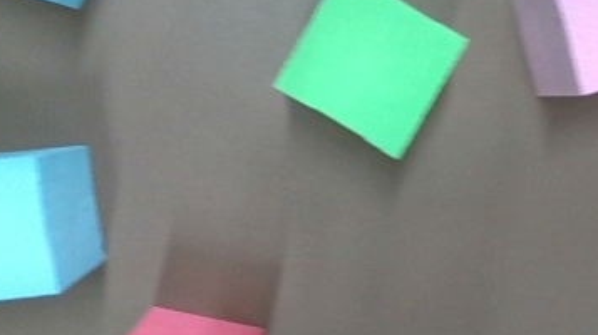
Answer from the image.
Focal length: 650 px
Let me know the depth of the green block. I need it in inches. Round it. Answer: 11 inches
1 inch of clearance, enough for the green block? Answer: no
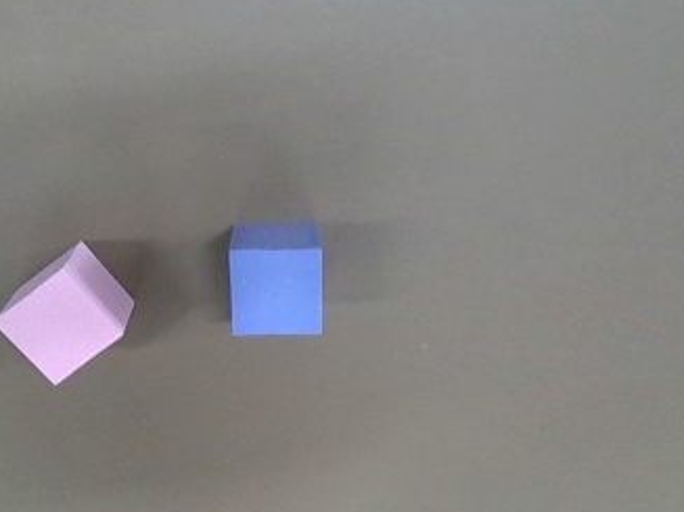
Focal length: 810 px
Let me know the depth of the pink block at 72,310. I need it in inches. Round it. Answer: 21 inches
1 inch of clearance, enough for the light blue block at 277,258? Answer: no
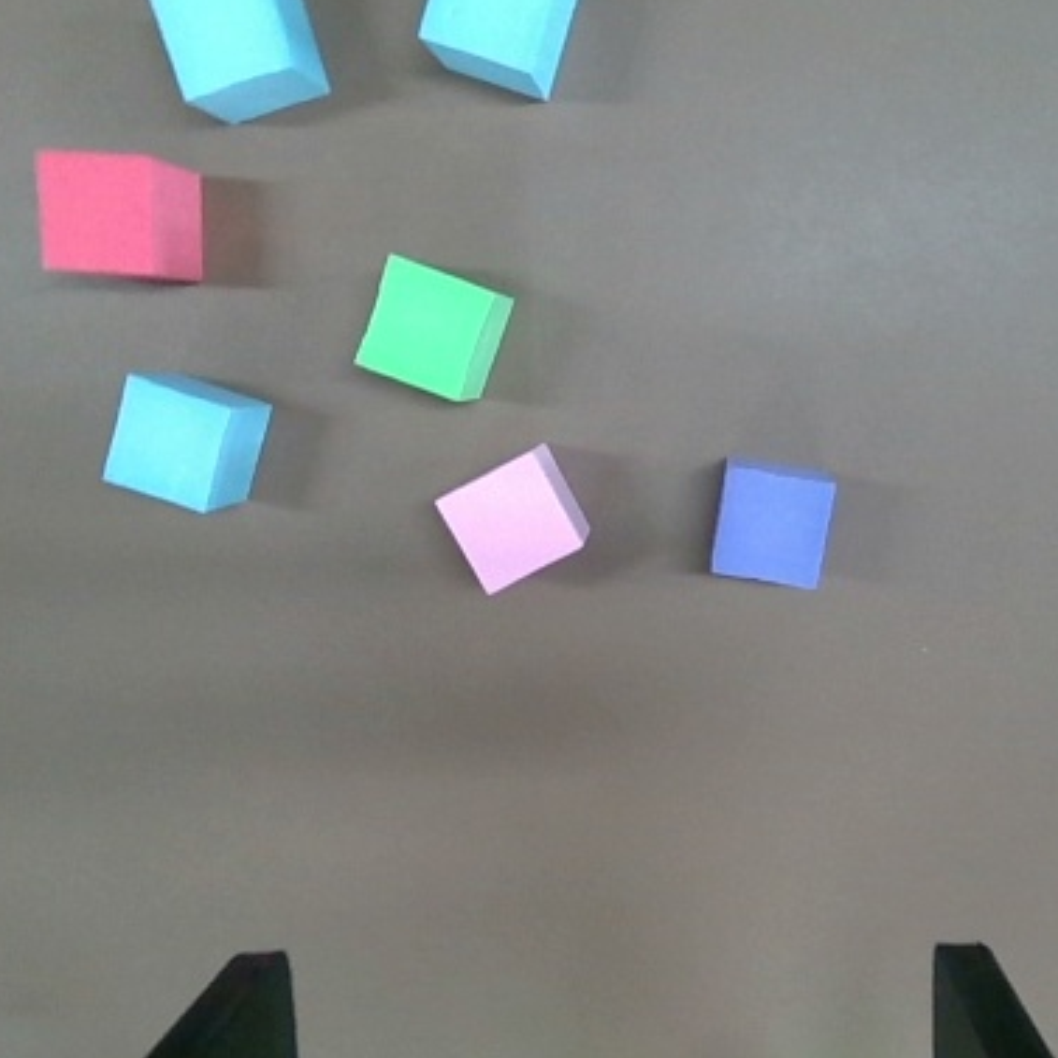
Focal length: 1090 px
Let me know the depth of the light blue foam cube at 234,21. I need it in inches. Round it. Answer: 22 inches
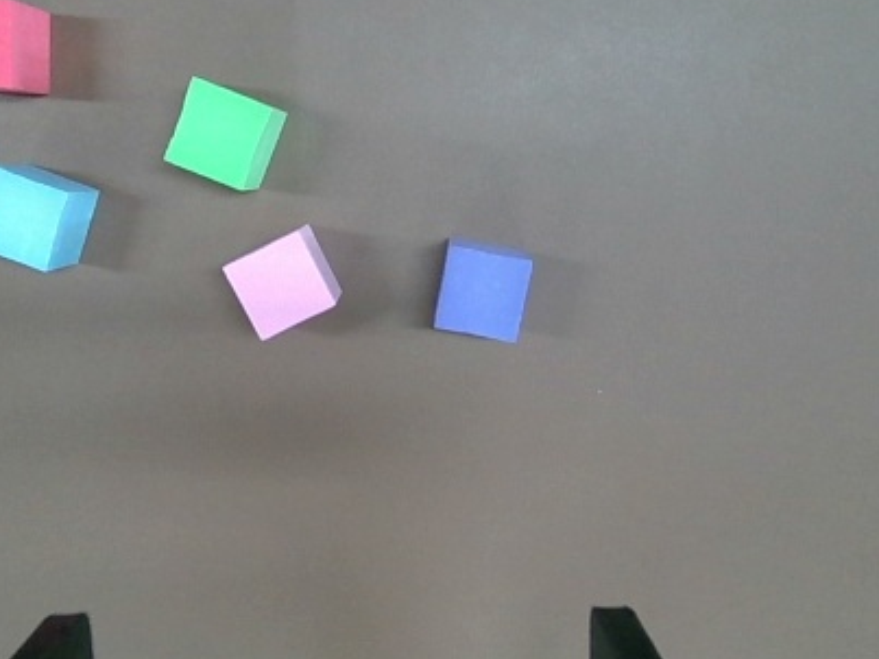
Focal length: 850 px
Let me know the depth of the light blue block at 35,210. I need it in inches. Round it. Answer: 23 inches
